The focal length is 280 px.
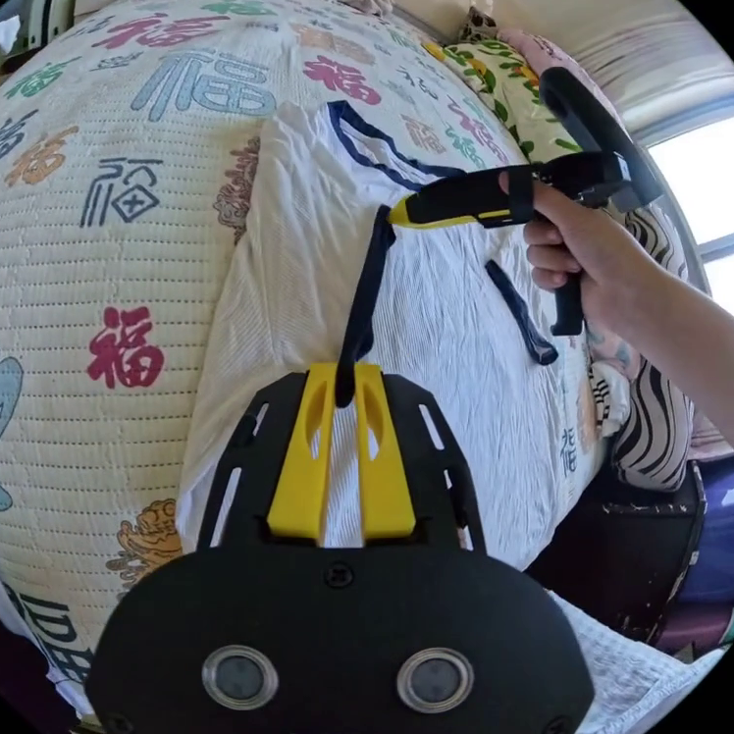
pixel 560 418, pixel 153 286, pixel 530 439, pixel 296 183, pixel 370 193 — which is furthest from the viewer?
pixel 560 418

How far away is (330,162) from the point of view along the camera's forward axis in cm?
19.3

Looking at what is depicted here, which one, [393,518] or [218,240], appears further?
[218,240]

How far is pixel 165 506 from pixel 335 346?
139 mm

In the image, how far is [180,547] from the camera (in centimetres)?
11.1

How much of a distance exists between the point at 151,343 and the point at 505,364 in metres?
0.316

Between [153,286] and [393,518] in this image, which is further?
[153,286]

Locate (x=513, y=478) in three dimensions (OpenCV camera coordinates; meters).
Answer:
(0.168, 0.126, 0.276)

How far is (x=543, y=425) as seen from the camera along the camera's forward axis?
327mm

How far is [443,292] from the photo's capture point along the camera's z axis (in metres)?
0.242

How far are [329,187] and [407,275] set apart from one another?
9.6 centimetres

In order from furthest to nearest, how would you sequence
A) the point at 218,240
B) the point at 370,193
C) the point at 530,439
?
the point at 530,439 → the point at 370,193 → the point at 218,240

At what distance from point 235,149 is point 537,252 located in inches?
9.21

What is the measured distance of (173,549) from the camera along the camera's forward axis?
0.108m

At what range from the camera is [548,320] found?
1.270ft

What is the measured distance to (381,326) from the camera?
0.643 feet

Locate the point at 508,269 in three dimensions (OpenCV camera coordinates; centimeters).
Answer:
(18.6, -12.5, 32.0)

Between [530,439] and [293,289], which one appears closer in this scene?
[293,289]

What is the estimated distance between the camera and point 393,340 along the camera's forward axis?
0.200m

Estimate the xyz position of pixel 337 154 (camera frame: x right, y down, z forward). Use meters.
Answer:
(-0.024, -0.189, 0.201)

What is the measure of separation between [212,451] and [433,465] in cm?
11.2

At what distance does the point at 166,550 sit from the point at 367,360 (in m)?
0.173

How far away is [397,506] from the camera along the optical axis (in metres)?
0.066
